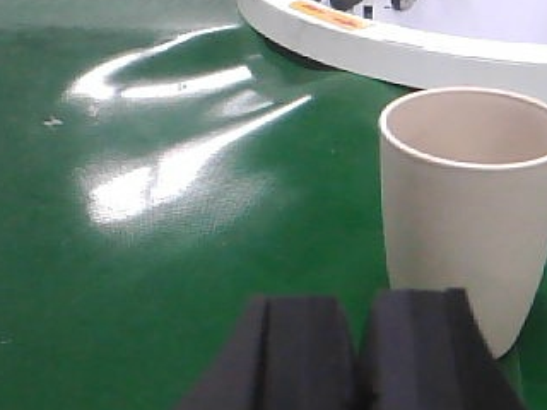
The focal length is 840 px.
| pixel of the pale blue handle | no pale blue handle in view |
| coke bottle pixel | not found |
